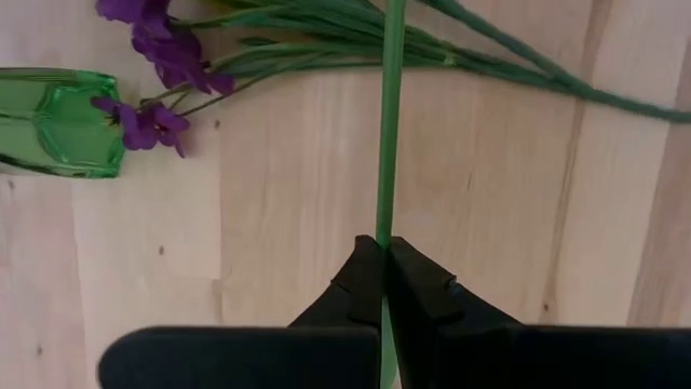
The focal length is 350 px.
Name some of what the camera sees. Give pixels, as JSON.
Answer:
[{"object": "single green stem", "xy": [387, 220]}]

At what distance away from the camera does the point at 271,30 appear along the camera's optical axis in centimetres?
18.2

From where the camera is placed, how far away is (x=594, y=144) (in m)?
0.178

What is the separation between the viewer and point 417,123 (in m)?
0.185

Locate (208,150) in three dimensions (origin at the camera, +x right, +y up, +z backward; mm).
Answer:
(-79, 27, -198)

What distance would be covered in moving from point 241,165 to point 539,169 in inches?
6.38

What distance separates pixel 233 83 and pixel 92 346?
7.81 inches

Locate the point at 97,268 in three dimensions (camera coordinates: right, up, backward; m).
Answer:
(-0.158, -0.044, -0.218)

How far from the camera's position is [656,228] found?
183 millimetres

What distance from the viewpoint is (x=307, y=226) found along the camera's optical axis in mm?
201

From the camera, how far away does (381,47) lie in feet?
0.576

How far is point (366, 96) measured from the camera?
18.5 cm

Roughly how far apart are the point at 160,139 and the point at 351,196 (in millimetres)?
110

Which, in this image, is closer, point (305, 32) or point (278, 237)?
point (305, 32)

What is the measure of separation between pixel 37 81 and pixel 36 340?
0.173 meters

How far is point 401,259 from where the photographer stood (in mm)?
86

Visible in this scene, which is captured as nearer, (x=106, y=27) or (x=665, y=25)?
(x=665, y=25)
